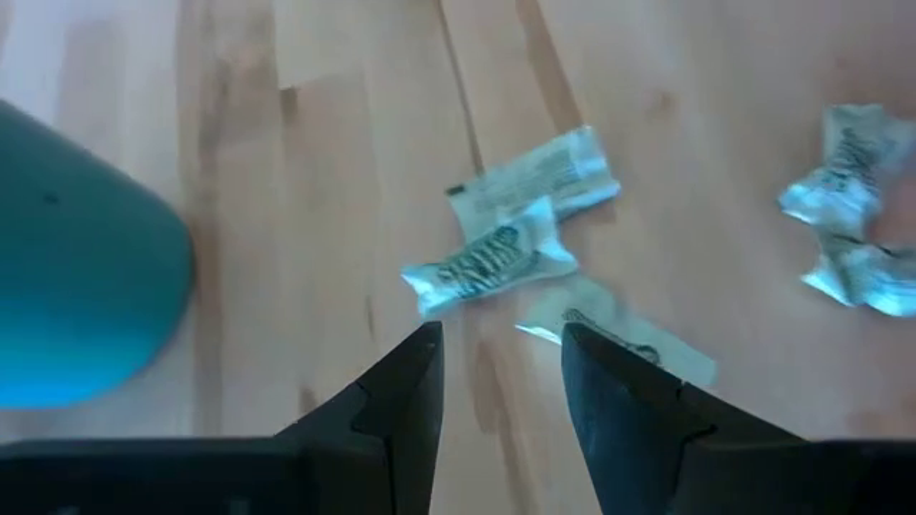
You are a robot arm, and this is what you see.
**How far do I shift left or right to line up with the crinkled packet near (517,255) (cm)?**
1.0 centimetres right

